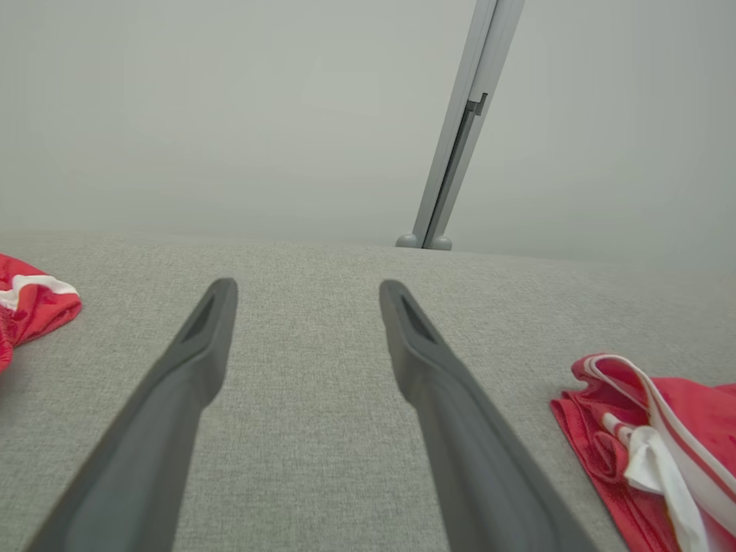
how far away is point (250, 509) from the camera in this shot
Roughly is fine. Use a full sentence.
In this image, the depth of point (250, 509) is roughly 7 inches.

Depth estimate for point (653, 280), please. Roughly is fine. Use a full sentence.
The picture puts point (653, 280) at a depth of 19 inches.

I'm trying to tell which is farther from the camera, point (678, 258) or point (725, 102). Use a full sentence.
Comparing how far point (678, 258) and point (725, 102) are from the camera, the farther is point (678, 258).

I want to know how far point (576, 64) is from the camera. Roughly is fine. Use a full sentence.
The camera depth at point (576, 64) is 24 inches.

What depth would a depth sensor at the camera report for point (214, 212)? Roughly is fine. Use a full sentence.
From the viewpoint of this photo, point (214, 212) is 26 inches away.

